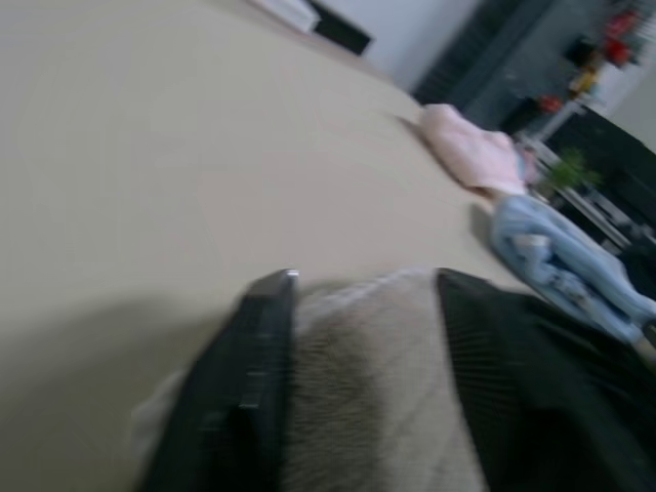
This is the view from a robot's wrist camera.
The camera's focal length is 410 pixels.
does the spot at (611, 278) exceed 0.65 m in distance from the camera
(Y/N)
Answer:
N
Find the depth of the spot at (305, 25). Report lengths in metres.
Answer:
0.550
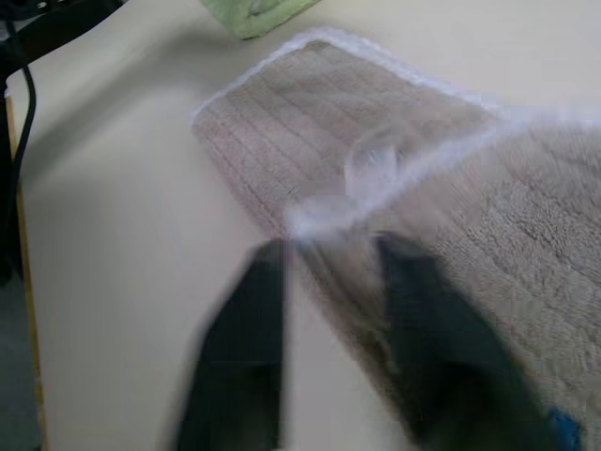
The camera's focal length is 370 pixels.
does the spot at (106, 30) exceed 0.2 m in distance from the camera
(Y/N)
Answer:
Y
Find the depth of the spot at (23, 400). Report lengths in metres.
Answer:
0.165
